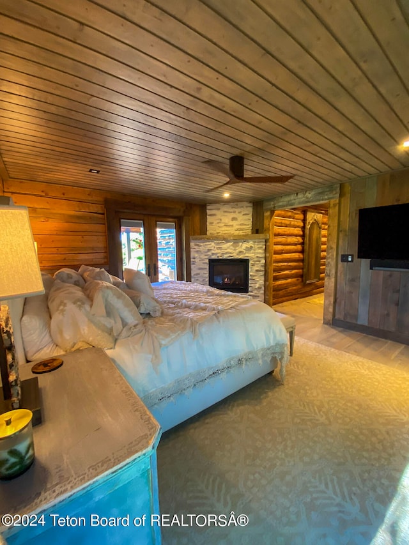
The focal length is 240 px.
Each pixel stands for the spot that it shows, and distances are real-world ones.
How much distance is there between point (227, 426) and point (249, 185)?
3.29 m

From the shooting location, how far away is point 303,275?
6020 millimetres

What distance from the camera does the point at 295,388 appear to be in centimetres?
233

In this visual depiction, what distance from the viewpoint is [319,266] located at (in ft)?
20.9

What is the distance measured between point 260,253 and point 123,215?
2853 millimetres

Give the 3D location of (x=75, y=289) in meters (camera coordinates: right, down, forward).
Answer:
(-0.98, 0.13, 1.78)

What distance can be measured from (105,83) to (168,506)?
2514 millimetres

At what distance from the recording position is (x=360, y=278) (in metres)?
3.70

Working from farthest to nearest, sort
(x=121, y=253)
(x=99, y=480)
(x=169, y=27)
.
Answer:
(x=121, y=253) > (x=169, y=27) > (x=99, y=480)

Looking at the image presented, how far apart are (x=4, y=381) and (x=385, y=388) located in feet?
9.80

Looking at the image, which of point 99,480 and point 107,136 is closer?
point 99,480

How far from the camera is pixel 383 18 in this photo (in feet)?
3.62

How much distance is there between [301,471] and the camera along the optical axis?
58.9 inches

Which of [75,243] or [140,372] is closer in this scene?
[140,372]

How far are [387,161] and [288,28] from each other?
8.35 feet

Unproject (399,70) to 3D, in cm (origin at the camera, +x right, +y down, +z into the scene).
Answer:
(117, -121, 141)

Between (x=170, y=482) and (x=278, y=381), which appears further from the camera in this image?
(x=278, y=381)

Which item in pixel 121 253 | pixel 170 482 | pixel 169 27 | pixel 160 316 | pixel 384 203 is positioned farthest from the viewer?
pixel 121 253

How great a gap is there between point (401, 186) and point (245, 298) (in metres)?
2.74

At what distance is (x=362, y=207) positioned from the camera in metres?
3.58

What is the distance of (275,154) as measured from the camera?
2.60m

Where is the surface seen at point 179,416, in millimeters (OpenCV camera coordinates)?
(-197, 1122, 1837)

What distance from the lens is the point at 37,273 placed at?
86 centimetres
